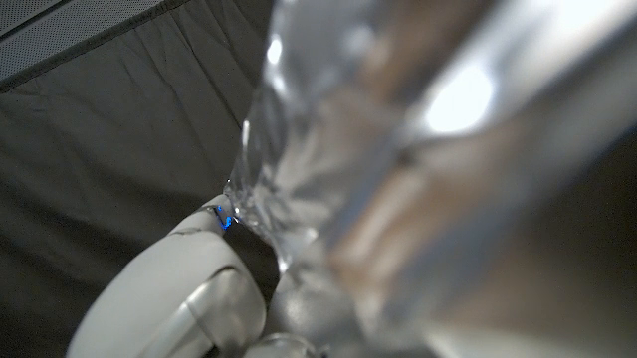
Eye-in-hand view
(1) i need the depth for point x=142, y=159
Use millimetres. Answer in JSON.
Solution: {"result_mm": 531}
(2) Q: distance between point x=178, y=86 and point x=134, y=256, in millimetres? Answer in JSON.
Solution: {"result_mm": 390}
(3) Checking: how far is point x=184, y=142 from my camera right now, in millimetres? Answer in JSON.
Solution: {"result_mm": 539}
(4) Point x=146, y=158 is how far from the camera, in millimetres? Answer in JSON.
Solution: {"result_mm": 532}
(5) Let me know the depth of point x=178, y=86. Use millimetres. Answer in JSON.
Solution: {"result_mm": 560}
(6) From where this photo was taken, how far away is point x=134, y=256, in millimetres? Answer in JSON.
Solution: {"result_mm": 509}
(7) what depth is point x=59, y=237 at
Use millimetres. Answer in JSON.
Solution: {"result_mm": 508}
